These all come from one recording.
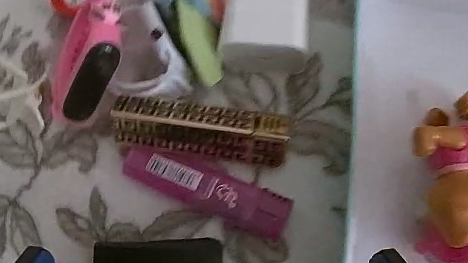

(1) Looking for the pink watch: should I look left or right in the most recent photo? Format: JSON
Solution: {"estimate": "left"}
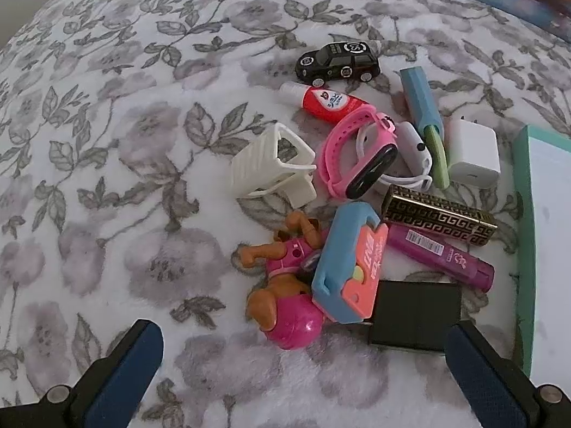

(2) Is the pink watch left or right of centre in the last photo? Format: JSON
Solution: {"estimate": "right"}
